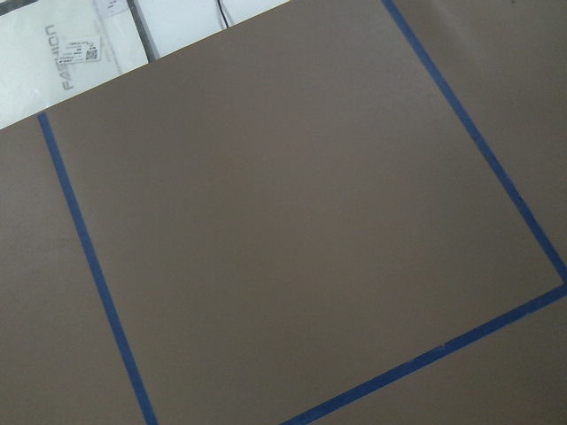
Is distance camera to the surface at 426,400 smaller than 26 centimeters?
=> No
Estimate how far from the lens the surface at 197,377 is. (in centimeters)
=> 38.1 centimeters
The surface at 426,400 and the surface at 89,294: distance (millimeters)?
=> 331 millimeters
